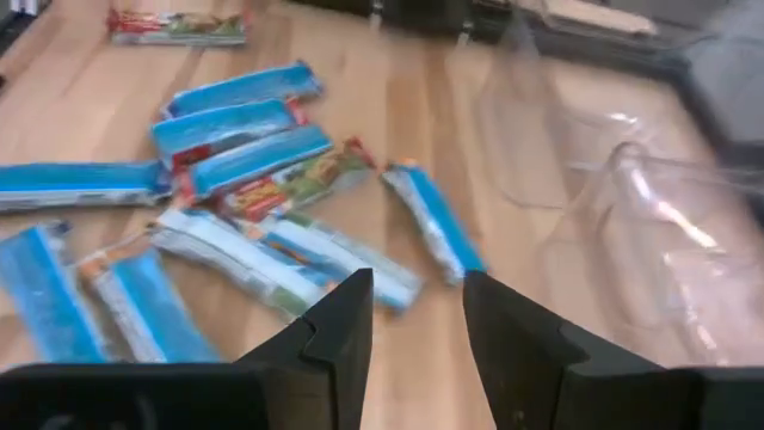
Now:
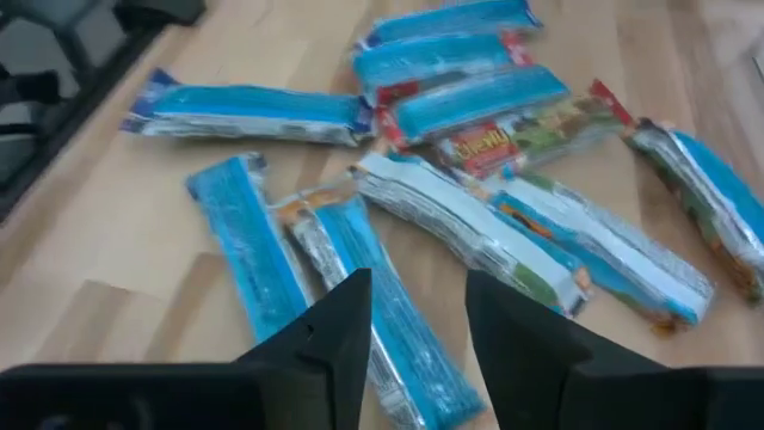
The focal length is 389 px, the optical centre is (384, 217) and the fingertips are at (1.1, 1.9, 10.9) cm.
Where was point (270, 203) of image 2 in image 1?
[70, 263]
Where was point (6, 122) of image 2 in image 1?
out of view
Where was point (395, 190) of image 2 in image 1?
[183, 240]
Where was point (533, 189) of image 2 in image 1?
[295, 227]
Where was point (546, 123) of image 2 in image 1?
[309, 174]
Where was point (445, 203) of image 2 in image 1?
[222, 247]
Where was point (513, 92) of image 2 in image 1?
[288, 150]
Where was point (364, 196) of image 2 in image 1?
[158, 248]
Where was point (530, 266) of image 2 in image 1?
[286, 287]
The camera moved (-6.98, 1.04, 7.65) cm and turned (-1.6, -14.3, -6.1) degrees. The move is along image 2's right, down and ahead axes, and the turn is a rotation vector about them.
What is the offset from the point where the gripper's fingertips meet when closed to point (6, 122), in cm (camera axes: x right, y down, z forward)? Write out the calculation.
Same point in image 1: out of view, so can't triangulate
Depth ≈ 20.4 cm
Right of the camera ≈ -20.0 cm
Down from the camera ≈ -5.1 cm
From the fingertips = (right, down, depth) - fingertips = (-20.0, -5.1, 20.4) - (1.1, 1.9, 10.9) = (-21.1, -7.0, 9.5) cm
Would closing now pinch that exact spot? no
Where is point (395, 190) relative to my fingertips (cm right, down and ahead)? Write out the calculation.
Same point in image 1: (183, 240)
Lens distortion: small
With the camera's turn undone = (183, 240) rotated by (1.6, 14.3, 6.1) degrees = (293, 213)
Shift in x = 293 - 395 = -102 px
Pixels from centre = 293 - 384 = -91 px
Depth = (focal length × move right - pixels from centre × move ahead) / shift = (389 × (-6.98) - (-91) × 7.65) / (-102) = (-2715.22 - (-696.15)) / (-102) = -2019.07 / (-102) = 19.8 cm
Right of the camera = (x - centre x) × depth / focal length = (395 - 384) × 19.8 / 389 = 0.6 cm
Down from the camera = (y - centre y) × depth / focal length = (190 - 217) × 19.8 / 389 = -1.4 cm
From the fingertips = (right, down, depth) - fingertips = (0.6, -1.4, 19.8) - (1.1, 1.9, 10.9) = (-0.5, -3.3, 8.9) cm
Would closing now pinch that exact spot? no
